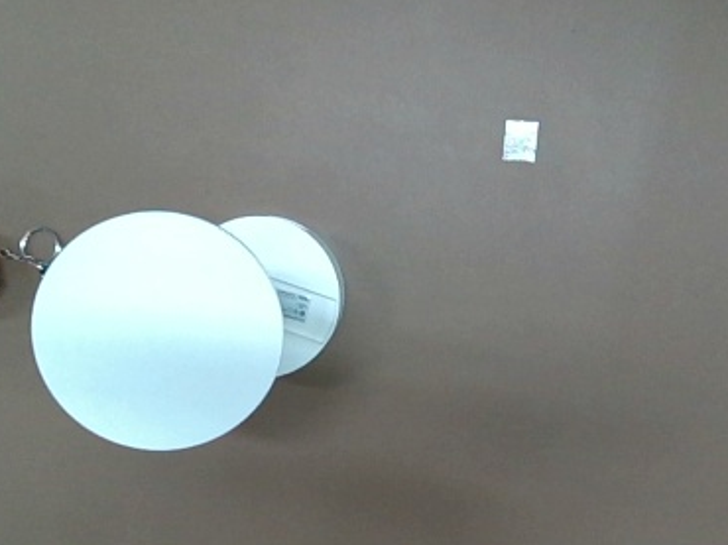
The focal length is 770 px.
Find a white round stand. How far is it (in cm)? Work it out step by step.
Location: (300, 266)
Endpoints: (269, 216), (320, 353)
Apparent size = √((320 − 269)² + (353 − 216)²) = 146 px
Real size ≈ 10.4 cm
Depth = focal length × real size ÷ apparent size = 770 × 10.4 ÷ 146 = 54.8 cm
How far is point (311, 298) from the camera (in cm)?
55.1
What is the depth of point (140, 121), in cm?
56.7
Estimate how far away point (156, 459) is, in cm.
59.4
